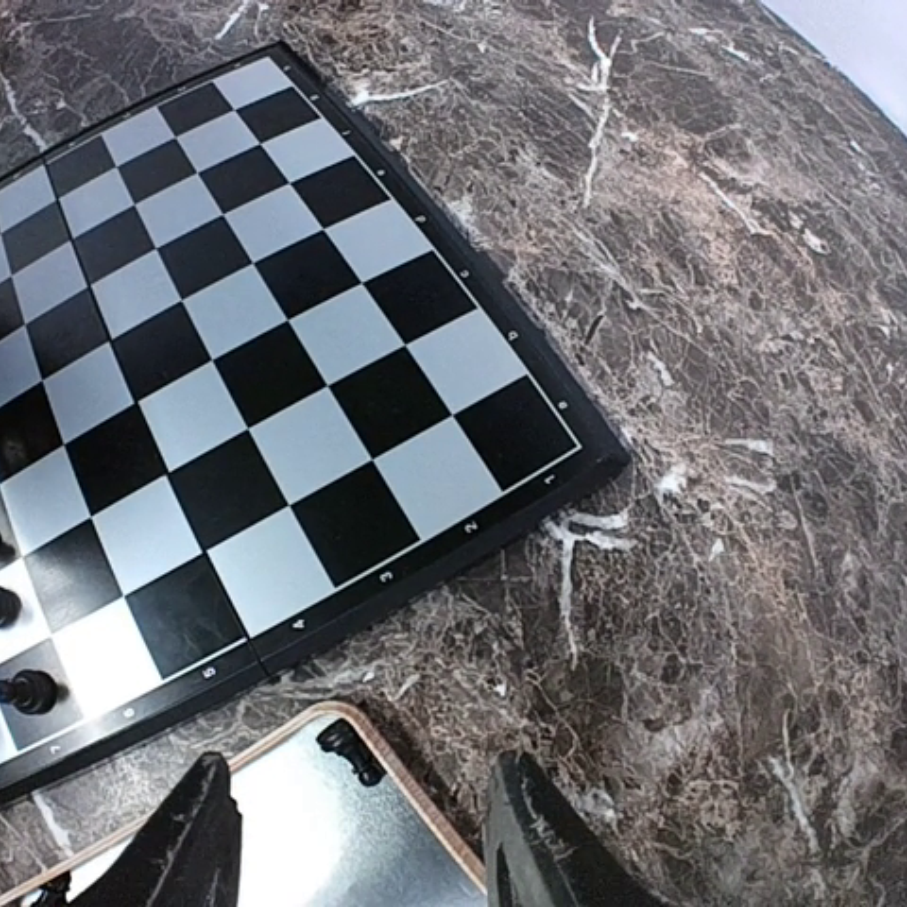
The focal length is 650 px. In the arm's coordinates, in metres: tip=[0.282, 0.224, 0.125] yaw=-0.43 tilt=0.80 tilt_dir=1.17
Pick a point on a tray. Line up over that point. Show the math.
Tray: pixel (284, 839)
Spot straight below the gripper: (375, 737)
Offset right in the image ~ -0.031 m
Offset up in the image ~ -0.037 m
Image right, in the arm's axes = (cos(yaw), sin(yaw)) = (cos(-0.43), sin(-0.43)) = (0.909, -0.417)
Image up, in the arm's axes = (-sin(yaw), cos(yaw)) = (0.417, 0.909)
Move = offset right * image right + offset up * image up = -0.031 * (0.909, -0.417) + (-0.037) * (0.417, 0.909) = (-0.044, -0.021) m
Target = tip + move = (0.282, 0.224) + (-0.044, -0.021) = (0.238, 0.203) m
Distance to move = sqrt((-0.044)**2 + (-0.021)**2) = 0.049 m
Lined up already (within 0.02 m)? 0.049 >= 0.02, so no
